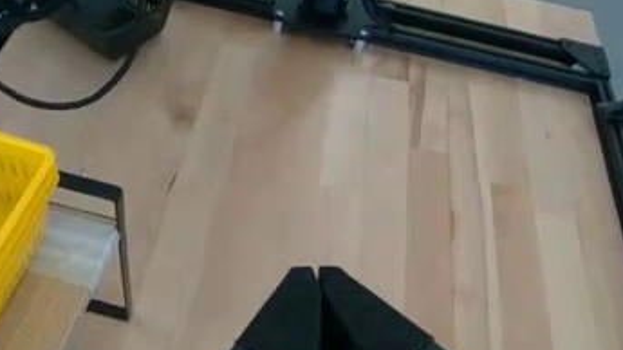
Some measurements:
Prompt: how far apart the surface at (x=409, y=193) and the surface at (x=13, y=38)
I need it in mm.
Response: 480 mm

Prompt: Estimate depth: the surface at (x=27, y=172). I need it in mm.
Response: 308 mm

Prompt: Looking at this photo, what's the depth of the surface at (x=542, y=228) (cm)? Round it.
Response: 64 cm

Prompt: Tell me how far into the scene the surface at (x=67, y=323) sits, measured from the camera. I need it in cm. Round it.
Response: 32 cm

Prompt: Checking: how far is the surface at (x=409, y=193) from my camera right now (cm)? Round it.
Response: 63 cm

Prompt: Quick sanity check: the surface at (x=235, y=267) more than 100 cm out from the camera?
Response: no

